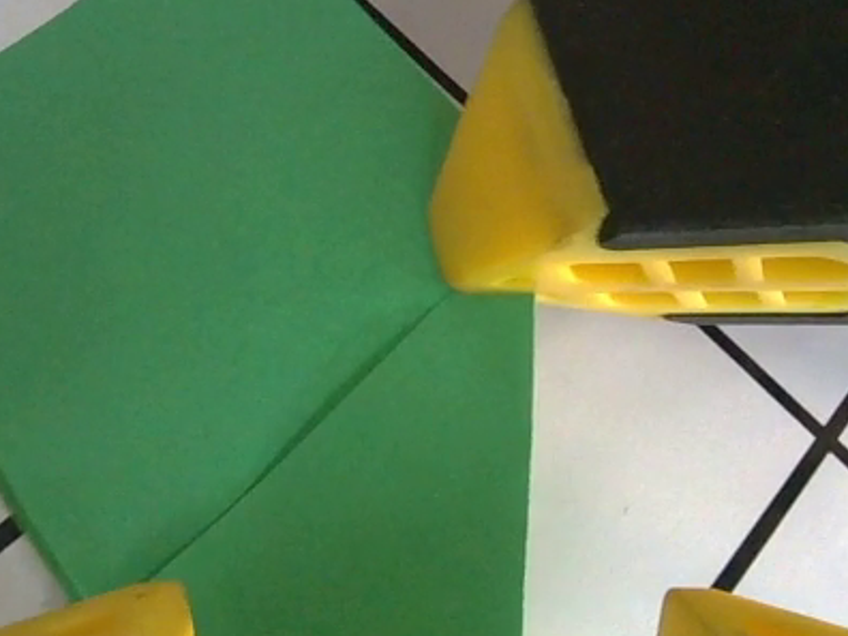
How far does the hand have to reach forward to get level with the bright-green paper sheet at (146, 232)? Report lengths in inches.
~3.6 inches

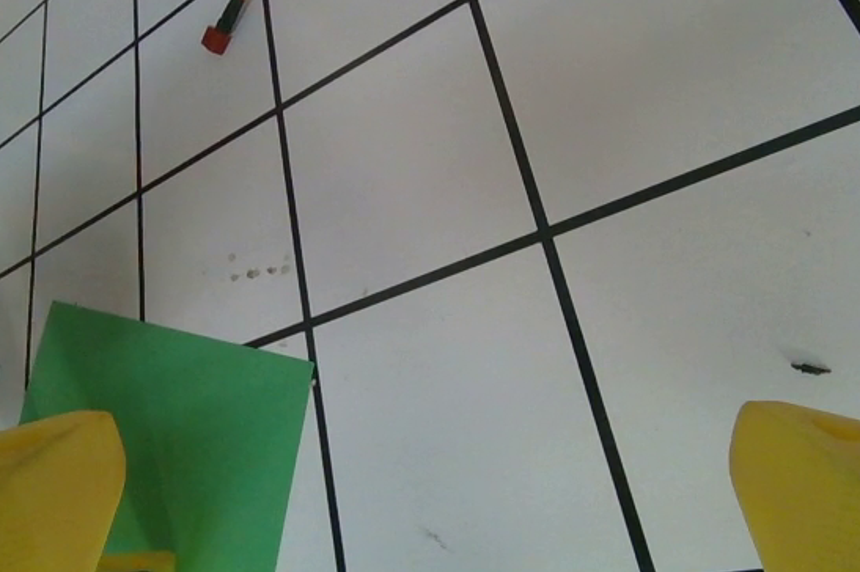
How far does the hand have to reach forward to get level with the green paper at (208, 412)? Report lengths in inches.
~4.9 inches

